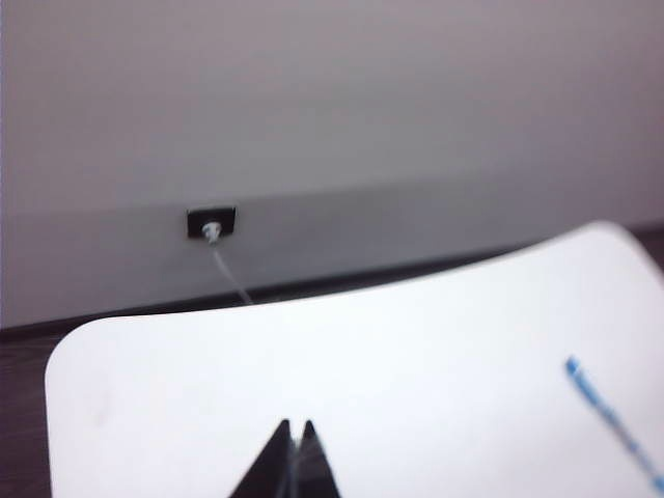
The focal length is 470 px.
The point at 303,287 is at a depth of 122 cm.
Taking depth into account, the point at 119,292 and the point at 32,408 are 32 cm apart.
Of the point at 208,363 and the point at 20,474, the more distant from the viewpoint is the point at 20,474.
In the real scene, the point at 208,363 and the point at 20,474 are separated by 81 cm, point to point.
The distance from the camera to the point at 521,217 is 127 cm.
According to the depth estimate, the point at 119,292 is 100 cm from the camera.
